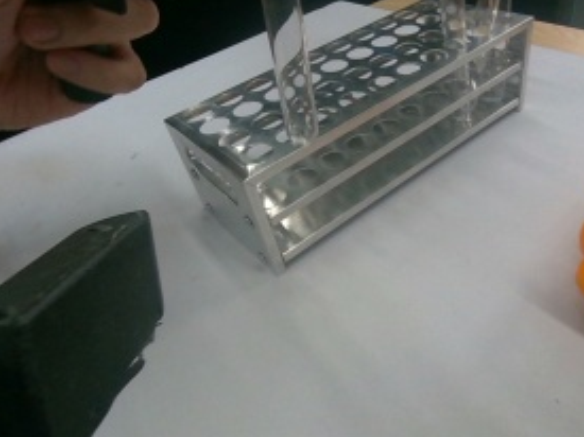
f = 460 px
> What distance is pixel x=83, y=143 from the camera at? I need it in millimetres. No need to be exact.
About 473 mm from the camera.
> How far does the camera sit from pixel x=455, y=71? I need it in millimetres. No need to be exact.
Somewhere near 304 mm.
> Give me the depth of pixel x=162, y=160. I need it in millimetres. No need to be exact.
416 mm.
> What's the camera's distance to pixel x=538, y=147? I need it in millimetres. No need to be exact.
It's roughly 316 mm from the lens.
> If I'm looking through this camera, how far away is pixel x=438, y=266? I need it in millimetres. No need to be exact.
That's 258 mm.
